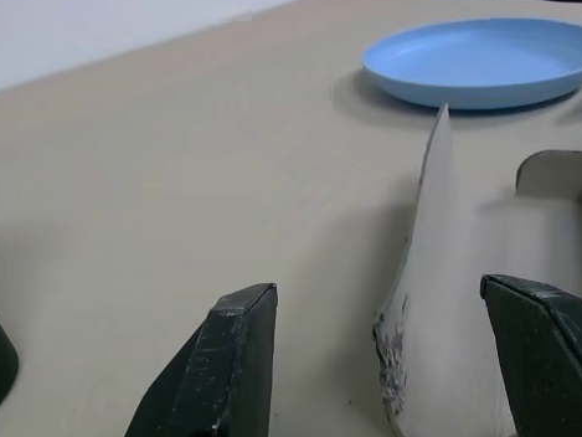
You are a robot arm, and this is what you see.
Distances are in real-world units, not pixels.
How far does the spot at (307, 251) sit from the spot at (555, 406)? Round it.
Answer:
Around 0.16m, point to point.
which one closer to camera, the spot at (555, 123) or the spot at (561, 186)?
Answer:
the spot at (561, 186)
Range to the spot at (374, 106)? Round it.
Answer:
It's about 0.37m away.
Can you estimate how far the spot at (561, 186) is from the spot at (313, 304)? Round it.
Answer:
Close to 0.14m.
